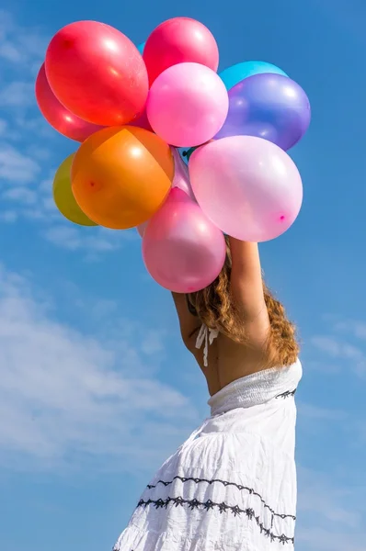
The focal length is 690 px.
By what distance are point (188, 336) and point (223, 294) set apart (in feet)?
1.30

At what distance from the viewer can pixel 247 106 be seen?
8.78 ft

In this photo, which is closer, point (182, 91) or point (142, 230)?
point (182, 91)

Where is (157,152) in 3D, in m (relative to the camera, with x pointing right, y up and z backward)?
(-0.09, 0.43, -2.40)

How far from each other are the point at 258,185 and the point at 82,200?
0.61m

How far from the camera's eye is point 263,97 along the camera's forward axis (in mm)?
2682

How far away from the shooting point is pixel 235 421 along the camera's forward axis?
96.7 inches

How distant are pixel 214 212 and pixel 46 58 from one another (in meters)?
0.79

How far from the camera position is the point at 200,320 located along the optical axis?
2859 millimetres

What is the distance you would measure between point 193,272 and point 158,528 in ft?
2.86

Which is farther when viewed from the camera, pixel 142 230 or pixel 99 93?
pixel 142 230

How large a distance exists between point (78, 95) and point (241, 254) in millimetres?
799

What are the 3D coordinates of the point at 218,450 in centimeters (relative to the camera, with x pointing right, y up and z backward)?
(12, -60, -234)

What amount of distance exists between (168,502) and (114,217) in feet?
3.22

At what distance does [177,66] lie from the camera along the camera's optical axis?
251 centimetres

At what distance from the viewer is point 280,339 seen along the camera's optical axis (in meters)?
2.61

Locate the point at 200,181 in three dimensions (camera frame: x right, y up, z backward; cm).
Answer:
(6, 33, -243)

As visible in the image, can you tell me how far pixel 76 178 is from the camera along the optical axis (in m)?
2.38

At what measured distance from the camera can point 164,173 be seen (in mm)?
2396

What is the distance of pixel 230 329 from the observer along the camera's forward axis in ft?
8.26
